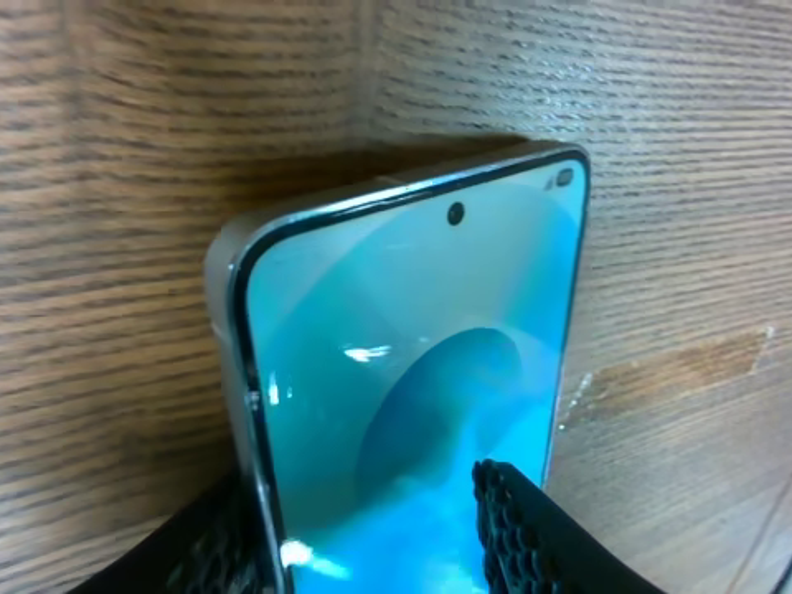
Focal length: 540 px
sideways + vertical offset from gripper axis to the phone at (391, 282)
Give it in meters.
Answer:
Move 0.003 metres to the right and 0.041 metres up.
How far back from the lens is the phone (meters)?
Answer:
The depth is 0.076 metres.
